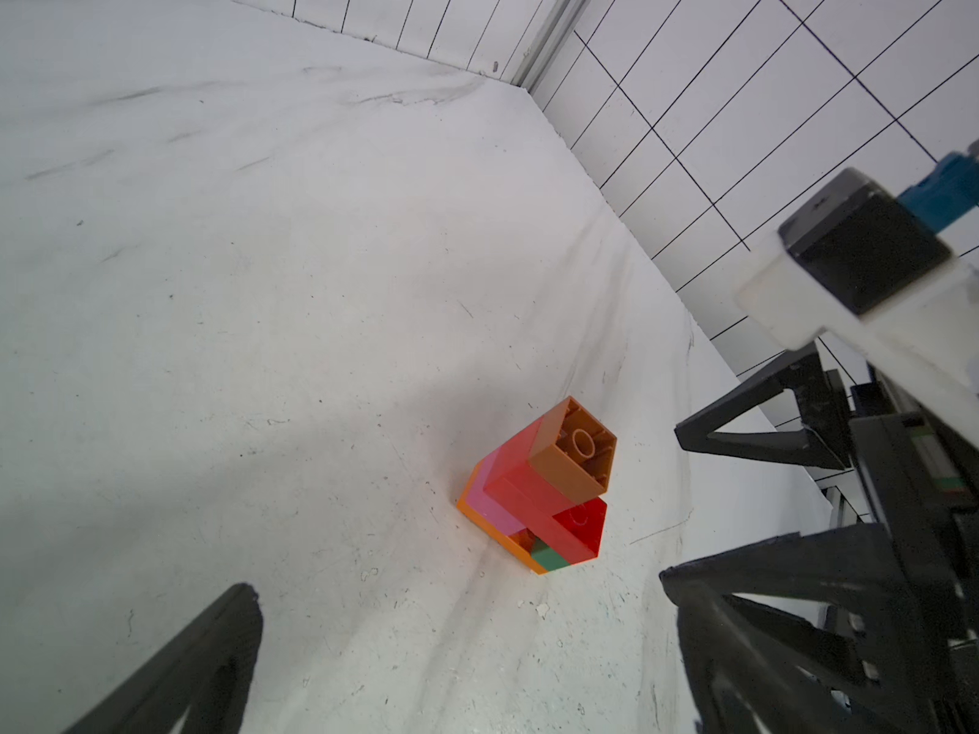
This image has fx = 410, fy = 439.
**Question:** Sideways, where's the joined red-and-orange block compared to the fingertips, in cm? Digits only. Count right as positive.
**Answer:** 3.2

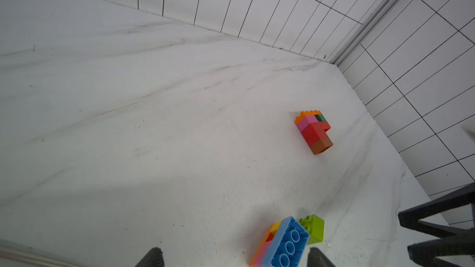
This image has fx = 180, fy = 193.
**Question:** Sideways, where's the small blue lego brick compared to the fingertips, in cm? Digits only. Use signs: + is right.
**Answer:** 4.9

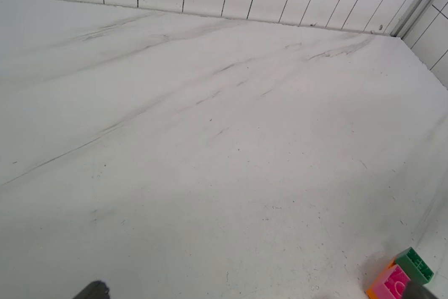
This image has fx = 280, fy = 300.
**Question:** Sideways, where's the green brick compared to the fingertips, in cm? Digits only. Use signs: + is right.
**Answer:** 16.0

